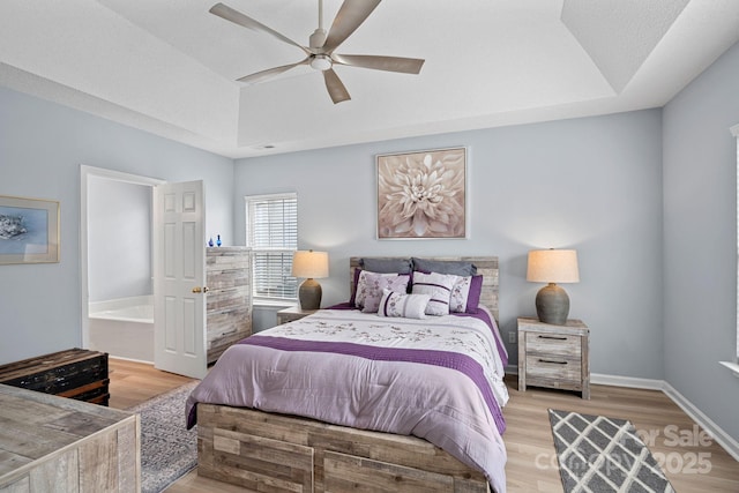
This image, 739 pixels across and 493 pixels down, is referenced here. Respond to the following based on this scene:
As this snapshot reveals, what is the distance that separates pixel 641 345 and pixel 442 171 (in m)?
2.54

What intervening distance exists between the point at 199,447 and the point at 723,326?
3.48 metres

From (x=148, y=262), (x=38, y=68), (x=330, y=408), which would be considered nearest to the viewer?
(x=330, y=408)

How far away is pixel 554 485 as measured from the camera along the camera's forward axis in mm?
2035

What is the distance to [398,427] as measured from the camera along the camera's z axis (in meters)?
1.83

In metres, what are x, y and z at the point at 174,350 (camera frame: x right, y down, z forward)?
(-2.12, 1.13, 3.99)

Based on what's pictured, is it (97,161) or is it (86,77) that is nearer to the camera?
(86,77)

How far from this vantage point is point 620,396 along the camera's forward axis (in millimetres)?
3213

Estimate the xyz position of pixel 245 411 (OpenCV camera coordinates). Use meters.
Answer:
(-0.72, 0.95, 2.11)

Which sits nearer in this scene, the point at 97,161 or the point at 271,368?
the point at 271,368

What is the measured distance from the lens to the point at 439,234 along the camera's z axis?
13.4 ft

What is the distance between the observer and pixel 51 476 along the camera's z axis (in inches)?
33.2

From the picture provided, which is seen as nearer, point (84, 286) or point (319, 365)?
point (319, 365)

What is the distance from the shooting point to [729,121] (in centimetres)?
238

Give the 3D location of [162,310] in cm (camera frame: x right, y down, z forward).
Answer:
(-232, 71, 409)

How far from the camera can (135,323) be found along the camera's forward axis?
4371 millimetres

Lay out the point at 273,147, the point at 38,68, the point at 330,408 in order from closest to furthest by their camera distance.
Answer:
the point at 330,408 → the point at 38,68 → the point at 273,147

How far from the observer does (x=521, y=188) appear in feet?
12.4

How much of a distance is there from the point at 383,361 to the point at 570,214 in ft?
8.75

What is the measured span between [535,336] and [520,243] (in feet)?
3.19

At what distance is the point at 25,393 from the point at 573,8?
12.0 feet

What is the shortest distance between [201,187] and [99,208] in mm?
2789

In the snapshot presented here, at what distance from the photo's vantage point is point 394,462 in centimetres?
180
